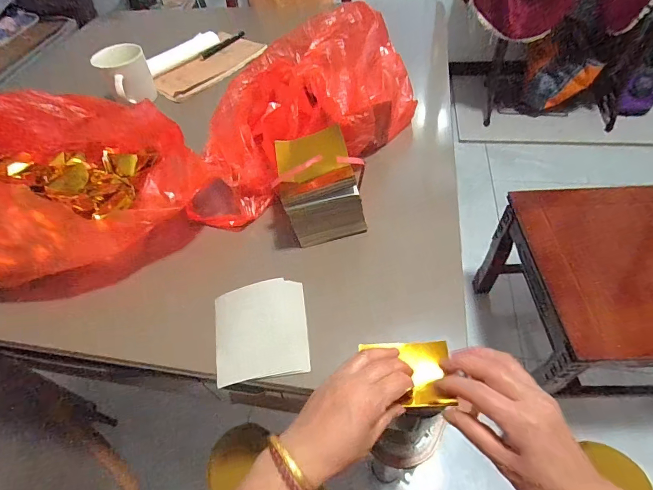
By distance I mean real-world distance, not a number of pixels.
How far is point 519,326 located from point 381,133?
1.025 m

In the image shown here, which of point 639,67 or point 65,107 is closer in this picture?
point 65,107

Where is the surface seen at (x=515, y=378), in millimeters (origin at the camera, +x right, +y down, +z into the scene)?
(151, 107, 297)

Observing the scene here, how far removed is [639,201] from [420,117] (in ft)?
3.289

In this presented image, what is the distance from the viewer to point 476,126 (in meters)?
2.049

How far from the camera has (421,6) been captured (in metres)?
1.951

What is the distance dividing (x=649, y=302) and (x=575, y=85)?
128.1cm

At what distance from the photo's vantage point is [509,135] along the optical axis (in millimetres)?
2056

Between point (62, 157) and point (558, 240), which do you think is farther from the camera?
point (558, 240)

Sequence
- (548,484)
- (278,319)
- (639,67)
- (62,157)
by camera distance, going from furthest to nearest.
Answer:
(639,67), (62,157), (278,319), (548,484)

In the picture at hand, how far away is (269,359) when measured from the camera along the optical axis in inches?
15.55

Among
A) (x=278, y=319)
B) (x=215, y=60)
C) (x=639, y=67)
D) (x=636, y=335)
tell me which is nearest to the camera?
(x=278, y=319)

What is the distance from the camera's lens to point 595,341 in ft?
3.857

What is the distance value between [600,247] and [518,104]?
1150 millimetres

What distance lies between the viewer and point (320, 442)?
28.8cm

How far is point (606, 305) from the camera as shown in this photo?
44.78 inches

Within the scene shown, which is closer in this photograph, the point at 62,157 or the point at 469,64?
the point at 62,157

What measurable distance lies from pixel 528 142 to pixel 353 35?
6.078 ft

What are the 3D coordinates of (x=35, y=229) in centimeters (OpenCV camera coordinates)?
(-39.3, -2.0, 48.4)

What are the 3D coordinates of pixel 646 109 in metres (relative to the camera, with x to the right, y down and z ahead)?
(1.540, -0.655, 1.799)

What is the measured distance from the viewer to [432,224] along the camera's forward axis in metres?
1.704

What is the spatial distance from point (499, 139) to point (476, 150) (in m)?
0.246

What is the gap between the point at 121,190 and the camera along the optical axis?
0.520 meters
